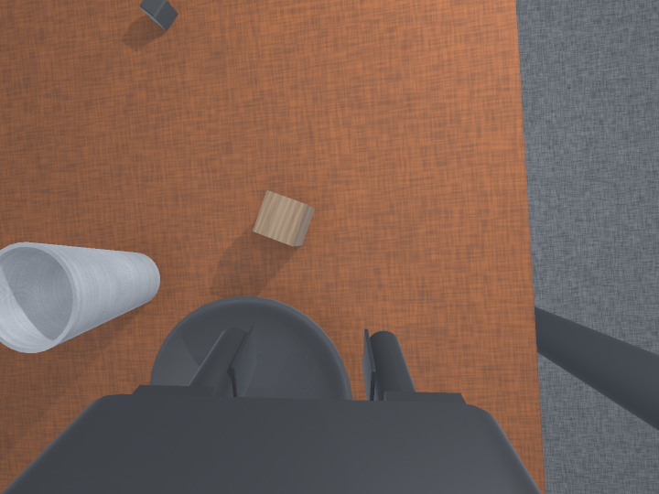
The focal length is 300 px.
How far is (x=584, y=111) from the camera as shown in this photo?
100.8cm

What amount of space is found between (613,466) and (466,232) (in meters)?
1.40

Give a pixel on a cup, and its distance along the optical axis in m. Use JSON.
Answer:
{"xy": [48, 291], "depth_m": 0.232}

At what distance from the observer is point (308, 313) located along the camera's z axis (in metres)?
0.27

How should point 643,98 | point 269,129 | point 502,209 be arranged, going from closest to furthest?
point 502,209 → point 269,129 → point 643,98

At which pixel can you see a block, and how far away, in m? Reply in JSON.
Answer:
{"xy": [283, 219], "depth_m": 0.230}

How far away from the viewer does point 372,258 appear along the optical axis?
25.7 cm

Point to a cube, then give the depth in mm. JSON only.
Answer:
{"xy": [159, 12], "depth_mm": 256}

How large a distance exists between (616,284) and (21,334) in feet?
4.71

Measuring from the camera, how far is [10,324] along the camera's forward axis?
0.667 feet

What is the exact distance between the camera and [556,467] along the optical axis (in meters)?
1.05

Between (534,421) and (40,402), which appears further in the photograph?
(40,402)

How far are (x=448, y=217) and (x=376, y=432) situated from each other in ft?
0.72

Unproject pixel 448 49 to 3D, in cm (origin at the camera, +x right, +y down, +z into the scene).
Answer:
(9.9, -16.3, 24.6)

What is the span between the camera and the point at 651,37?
0.98 m

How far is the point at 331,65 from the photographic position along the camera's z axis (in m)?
0.26

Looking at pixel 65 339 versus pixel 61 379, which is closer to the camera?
pixel 65 339

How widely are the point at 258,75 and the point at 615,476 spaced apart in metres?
1.61

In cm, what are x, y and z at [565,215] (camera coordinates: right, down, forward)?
(81.2, -10.9, 102.3)

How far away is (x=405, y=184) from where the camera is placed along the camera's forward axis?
0.829 feet
